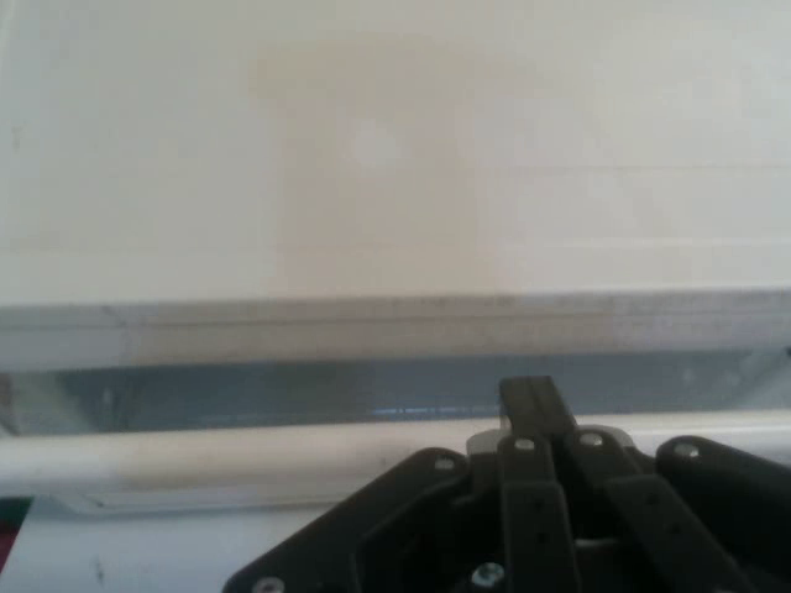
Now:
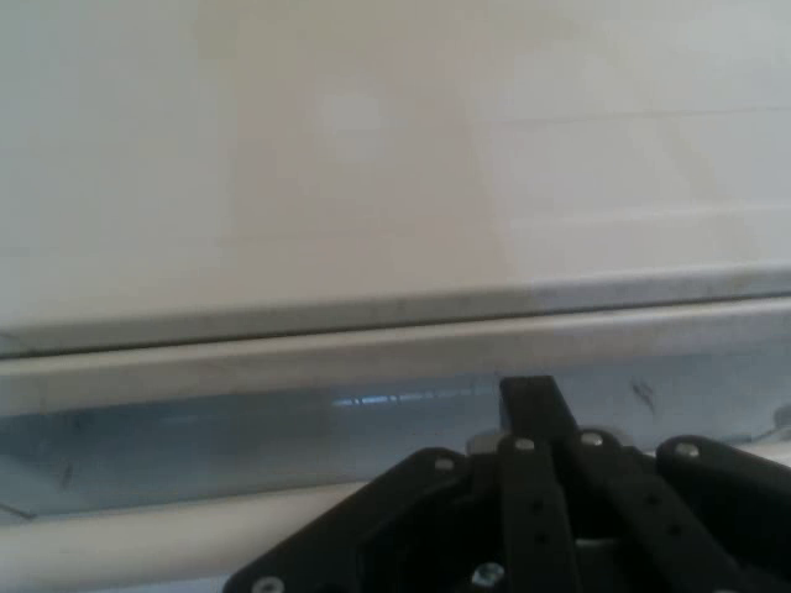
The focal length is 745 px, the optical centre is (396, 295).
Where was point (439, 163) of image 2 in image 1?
[428, 202]
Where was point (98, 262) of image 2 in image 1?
[175, 262]
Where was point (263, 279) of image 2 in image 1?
[292, 280]
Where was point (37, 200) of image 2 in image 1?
[133, 217]
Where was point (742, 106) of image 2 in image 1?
[665, 169]
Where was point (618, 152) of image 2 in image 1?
[565, 200]
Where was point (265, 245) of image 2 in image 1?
[294, 256]
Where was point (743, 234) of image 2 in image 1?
[655, 265]
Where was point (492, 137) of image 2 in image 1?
[470, 185]
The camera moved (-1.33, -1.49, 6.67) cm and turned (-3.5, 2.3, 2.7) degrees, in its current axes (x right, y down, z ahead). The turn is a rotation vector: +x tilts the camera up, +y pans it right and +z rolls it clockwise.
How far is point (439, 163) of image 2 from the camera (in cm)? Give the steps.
Same point in image 1: (428, 202)
Lens distortion: small
Corrected for the turn = (428, 202) rotated by (3.5, -2.3, -2.7) degrees = (393, 155)
Parallax in x = 393 - 439 = -46 px
Pixels from centre = 393 - 396 = -3 px
Depth = (focal length · move right - pixels from centre · move ahead) / parallax = (745 · (-1.33) - (-3) · 6.67) / (-46) = (-990.85 - (-20.01)) / (-46) = -970.84 / (-46) = 21.1 cm
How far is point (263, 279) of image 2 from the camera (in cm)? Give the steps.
Same point in image 1: (292, 280)
Lens distortion: small
Corrected for the turn = (292, 280) rotated by (3.5, -2.3, -2.7) degrees = (259, 240)
Parallax in y = 240 - 279 = -39 px
Pixels from centre = 240 - 295 = -55 px
Depth = (focal length · move down - pixels from centre · move ahead) / parallax = (745 · (-1.49) - (-55) · 6.67) / (-39) = (-1110.05 - (-366.85)) / (-39) = -743.2 / (-39) = 19.1 cm
